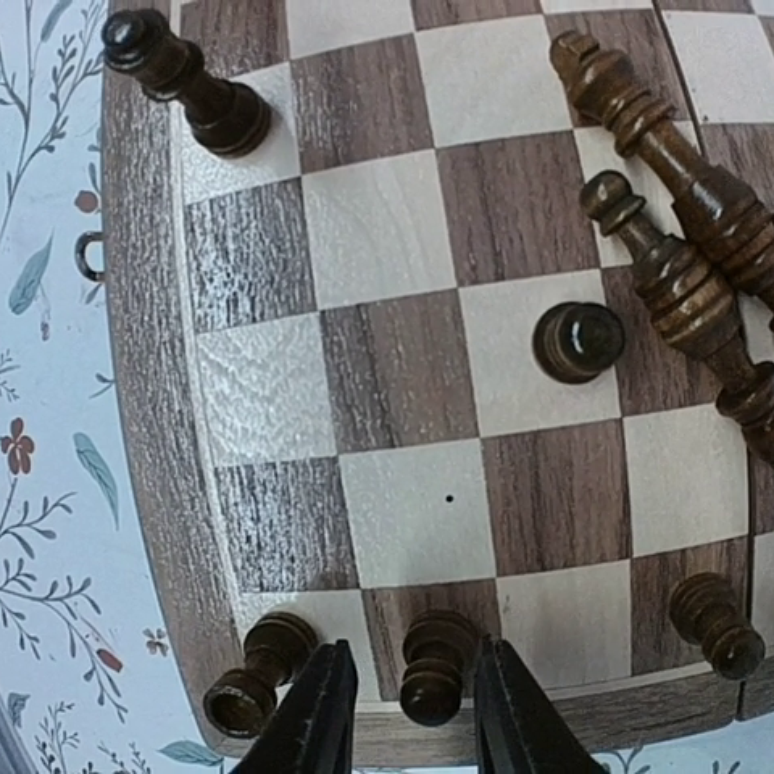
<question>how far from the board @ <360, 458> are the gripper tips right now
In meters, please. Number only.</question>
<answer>0.043</answer>
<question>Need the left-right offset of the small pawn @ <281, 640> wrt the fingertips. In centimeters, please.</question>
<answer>left by 2.8</answer>
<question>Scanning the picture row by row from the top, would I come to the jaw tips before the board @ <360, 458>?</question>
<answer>no</answer>
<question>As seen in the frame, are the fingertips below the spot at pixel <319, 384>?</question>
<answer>yes</answer>
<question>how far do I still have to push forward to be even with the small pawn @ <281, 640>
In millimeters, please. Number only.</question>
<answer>13</answer>
